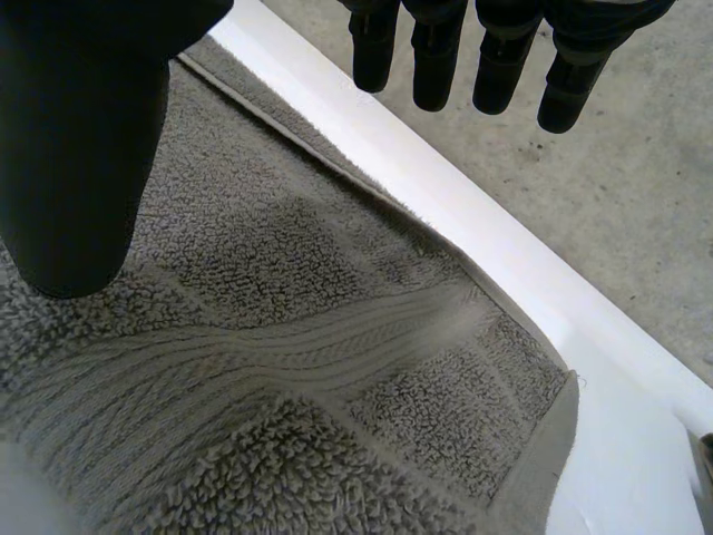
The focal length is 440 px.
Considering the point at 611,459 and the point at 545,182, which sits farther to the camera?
the point at 545,182

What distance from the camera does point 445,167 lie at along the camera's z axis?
20.33 inches

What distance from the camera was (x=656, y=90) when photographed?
0.43 metres

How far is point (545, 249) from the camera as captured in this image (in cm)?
49.4

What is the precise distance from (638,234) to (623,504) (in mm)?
338

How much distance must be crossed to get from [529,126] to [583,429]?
35.9 centimetres

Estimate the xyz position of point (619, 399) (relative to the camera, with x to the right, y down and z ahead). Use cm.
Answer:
(18.0, 9.2, 29.4)

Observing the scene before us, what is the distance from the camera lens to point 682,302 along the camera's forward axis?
0.46 m

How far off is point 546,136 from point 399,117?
181 mm

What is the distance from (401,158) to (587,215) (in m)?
0.21

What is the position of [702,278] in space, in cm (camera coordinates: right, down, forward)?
(35.5, 1.4, 44.1)

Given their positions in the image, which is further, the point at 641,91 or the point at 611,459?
the point at 641,91

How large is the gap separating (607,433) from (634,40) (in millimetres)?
386

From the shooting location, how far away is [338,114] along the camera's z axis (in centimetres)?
48.2

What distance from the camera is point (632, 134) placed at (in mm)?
445

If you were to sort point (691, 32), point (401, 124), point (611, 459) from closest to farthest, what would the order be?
point (611, 459), point (691, 32), point (401, 124)

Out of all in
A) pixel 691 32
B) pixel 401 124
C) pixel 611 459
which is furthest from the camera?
pixel 401 124

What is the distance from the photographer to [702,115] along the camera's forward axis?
0.41m

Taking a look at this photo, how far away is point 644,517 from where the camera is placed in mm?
211

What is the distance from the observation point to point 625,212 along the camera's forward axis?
1.519 ft

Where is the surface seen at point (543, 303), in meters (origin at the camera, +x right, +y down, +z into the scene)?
(0.162, 0.034, 0.373)

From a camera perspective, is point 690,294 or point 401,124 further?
point 401,124

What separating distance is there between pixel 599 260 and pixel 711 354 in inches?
5.62
